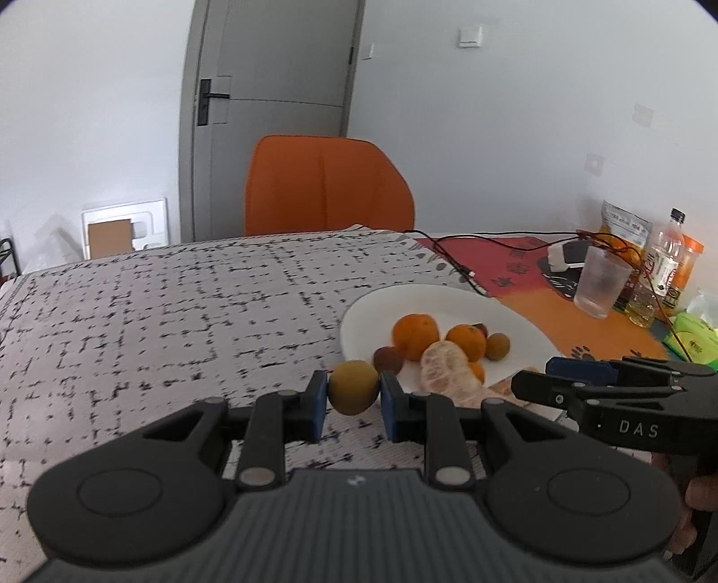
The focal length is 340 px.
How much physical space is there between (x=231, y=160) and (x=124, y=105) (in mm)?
639

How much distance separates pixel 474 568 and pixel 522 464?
0.097 ft

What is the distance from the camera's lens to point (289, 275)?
0.408 meters

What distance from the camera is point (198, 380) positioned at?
238 millimetres

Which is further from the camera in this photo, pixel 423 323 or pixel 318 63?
pixel 318 63

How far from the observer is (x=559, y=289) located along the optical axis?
523mm

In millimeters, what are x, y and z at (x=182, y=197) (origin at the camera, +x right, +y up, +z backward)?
(-849, 500, -1423)

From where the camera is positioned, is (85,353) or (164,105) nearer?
(85,353)

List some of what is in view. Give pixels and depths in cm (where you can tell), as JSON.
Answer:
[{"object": "clear glass", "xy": [598, 287]}, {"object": "orange chair", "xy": [327, 183], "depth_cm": 81.9}, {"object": "plate", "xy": [449, 301], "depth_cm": 34.5}]

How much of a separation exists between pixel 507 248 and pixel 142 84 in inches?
63.25

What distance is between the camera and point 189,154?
133.7cm

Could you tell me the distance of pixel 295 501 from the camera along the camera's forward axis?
0.052 metres

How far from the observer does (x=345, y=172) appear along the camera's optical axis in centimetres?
83.1

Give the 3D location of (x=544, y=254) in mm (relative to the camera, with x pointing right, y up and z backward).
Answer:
(436, 104, -683)

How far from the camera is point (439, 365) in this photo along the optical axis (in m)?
0.252

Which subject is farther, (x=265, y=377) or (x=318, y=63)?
(x=318, y=63)

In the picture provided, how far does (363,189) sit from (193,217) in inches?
41.83

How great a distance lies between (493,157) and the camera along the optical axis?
0.927 meters
